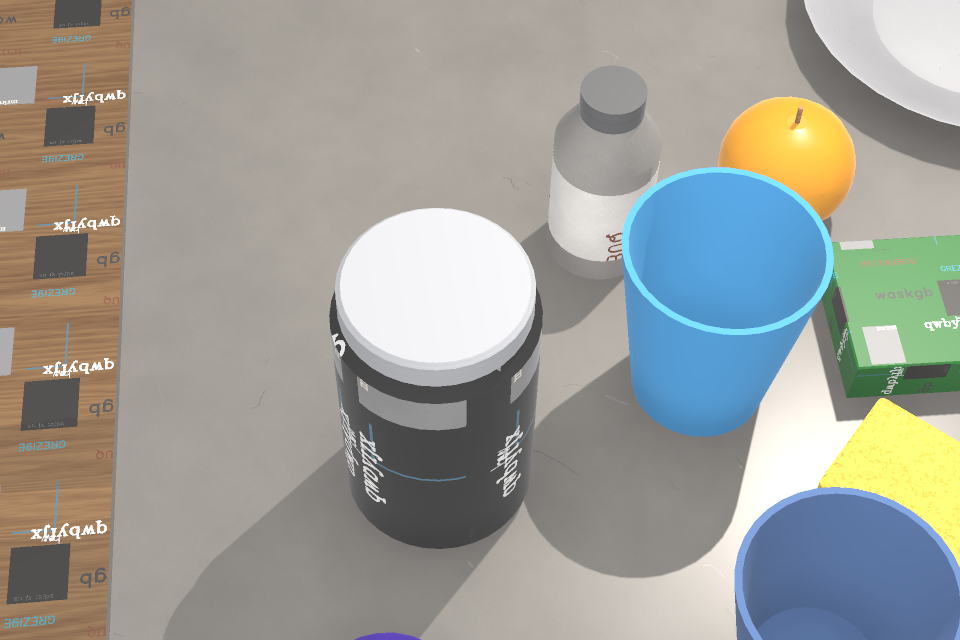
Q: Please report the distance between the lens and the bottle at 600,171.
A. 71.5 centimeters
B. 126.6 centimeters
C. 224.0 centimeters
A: A
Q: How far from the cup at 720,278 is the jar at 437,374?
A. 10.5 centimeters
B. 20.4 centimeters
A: B
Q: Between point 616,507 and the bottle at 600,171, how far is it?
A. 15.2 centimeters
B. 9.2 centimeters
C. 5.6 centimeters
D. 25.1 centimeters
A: A
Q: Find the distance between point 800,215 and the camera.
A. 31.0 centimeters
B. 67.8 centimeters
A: B
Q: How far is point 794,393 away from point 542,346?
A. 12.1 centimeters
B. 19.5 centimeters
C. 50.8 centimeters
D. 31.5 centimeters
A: A
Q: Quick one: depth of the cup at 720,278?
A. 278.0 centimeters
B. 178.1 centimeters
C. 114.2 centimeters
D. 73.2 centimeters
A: D
